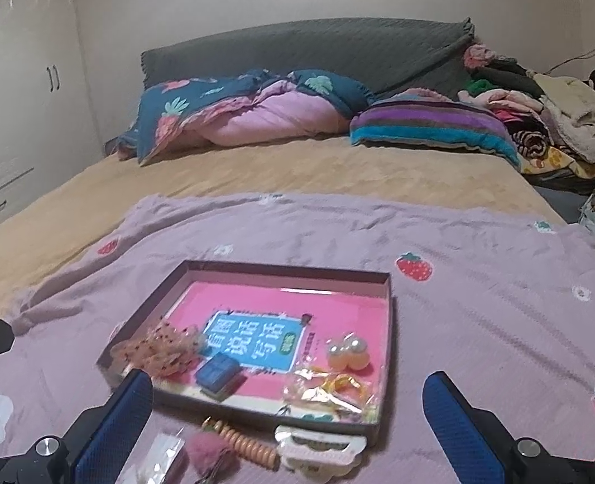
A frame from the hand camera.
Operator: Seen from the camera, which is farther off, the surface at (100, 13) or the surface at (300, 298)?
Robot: the surface at (100, 13)
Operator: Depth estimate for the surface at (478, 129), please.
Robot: 1.052 m
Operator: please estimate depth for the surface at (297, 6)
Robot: 1.854 m
